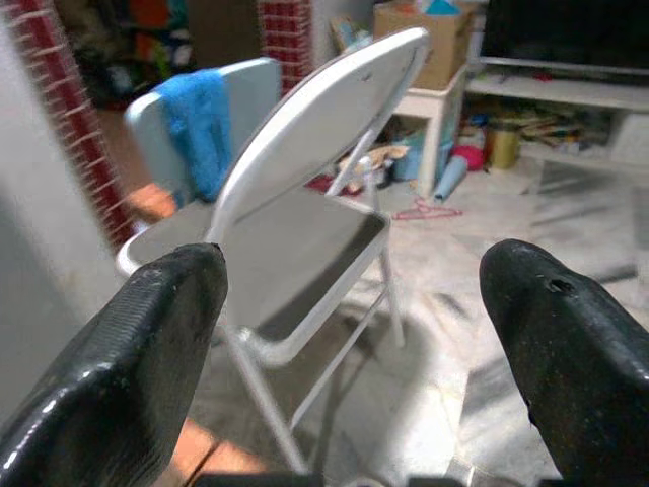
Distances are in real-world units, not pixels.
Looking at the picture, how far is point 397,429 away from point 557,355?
0.904 metres

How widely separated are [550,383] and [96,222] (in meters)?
0.925

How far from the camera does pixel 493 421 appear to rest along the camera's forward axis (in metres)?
0.890

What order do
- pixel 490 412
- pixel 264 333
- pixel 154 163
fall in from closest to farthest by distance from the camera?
pixel 264 333, pixel 154 163, pixel 490 412

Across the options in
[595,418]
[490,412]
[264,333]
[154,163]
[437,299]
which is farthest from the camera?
[437,299]

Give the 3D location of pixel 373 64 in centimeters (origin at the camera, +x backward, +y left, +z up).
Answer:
(-47.4, -5.4, 20.4)

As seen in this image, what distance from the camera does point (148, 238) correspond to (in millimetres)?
753

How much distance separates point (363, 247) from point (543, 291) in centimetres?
67.4

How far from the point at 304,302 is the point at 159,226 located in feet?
1.081

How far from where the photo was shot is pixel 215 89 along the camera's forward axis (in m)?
0.769

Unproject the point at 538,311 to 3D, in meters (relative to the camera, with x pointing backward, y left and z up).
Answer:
(-0.076, -0.039, -0.013)

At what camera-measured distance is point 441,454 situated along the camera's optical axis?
33.12 inches

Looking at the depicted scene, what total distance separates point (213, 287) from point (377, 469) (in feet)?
2.834

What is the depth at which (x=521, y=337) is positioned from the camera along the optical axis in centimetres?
8.3

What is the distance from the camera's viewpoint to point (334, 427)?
2.923ft

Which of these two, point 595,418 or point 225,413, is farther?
point 225,413

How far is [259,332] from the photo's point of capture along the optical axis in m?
0.592

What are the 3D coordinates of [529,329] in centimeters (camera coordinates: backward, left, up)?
(-7.9, -3.9, -1.7)

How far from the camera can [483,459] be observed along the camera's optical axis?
83.2 centimetres

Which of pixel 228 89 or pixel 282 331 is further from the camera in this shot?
pixel 228 89

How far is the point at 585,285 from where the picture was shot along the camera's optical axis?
0.073 metres

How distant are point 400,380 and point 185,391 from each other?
0.964 meters

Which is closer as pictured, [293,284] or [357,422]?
[293,284]
